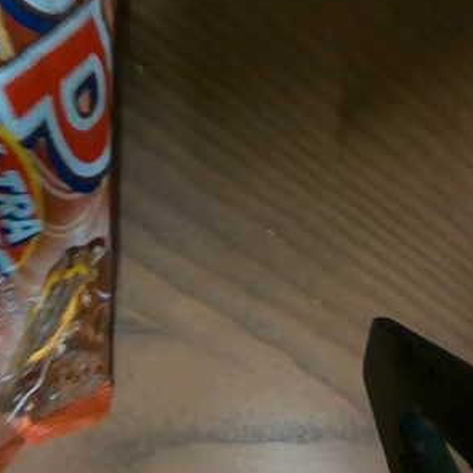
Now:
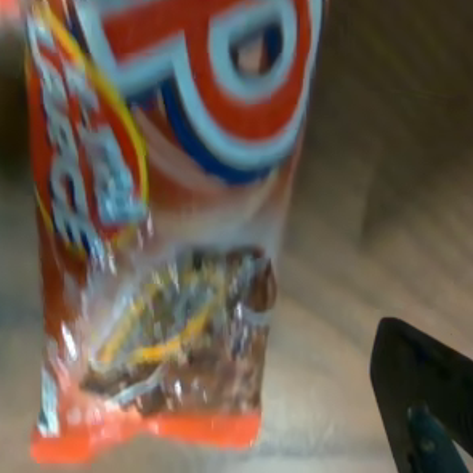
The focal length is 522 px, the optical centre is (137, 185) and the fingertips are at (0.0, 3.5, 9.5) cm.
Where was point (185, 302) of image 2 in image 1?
[65, 294]
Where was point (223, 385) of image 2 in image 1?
[88, 364]
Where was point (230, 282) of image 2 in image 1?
[90, 269]
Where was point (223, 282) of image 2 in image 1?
[86, 270]
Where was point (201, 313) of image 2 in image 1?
[72, 302]
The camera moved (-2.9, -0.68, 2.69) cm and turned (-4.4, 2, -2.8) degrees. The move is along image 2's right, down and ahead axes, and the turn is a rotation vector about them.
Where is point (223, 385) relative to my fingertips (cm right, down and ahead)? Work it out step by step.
Same point in image 1: (88, 364)
Lens distortion: small
Without the rotation = (88, 364) rotated by (4.4, -2, 2.8) degrees = (63, 318)
Parallax in x = 63 - 223 = -160 px
Pixels from centre = 63 - 137 = -74 px
Depth = (focal length * move right - pixels from centre * move ahead) / parallax = (522 * (-2.9) - (-74) * 2.69) / (-160) = (-1513.8 - (-199.06)) / (-160) = -1314.74 / (-160) = 8.2 cm
Right of the camera = (x - centre x) * depth / focal length = (223 - 137) * 8.2 / 522 = 1.4 cm
Down from the camera = (y - centre y) * depth / focal length = (385 - 185) * 8.2 / 522 = 3.1 cm
From the fingertips = (right, down, depth) - fingertips = (1.4, 3.1, 8.2) - (0.0, 3.5, 9.5) = (1.4, -0.4, -1.3) cm
Is that point where the fingertips would close? yes
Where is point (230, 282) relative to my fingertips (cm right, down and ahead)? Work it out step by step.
Same point in image 1: (90, 269)
Lens distortion: small
Without the rotation = (90, 269) rotated by (4.4, -2, 2.8) degrees = (69, 226)
Parallax in x = 69 - 230 = -161 px
Pixels from centre = 69 - 137 = -68 px
Depth = (focal length * move right - pixels from centre * move ahead) / parallax = (522 * (-2.9) - (-68) * 2.69) / (-161) = (-1513.8 - (-182.92)) / (-161) = -1330.88 / (-161) = 8.3 cm
Right of the camera = (x - centre x) * depth / focal length = (230 - 137) * 8.3 / 522 = 1.5 cm
Down from the camera = (y - centre y) * depth / focal length = (282 - 185) * 8.3 / 522 = 1.5 cm
From the fingertips = (right, down, depth) - fingertips = (1.5, 1.5, 8.3) - (0.0, 3.5, 9.5) = (1.5, -2.0, -1.2) cm
Is that point where the fingertips would close? no
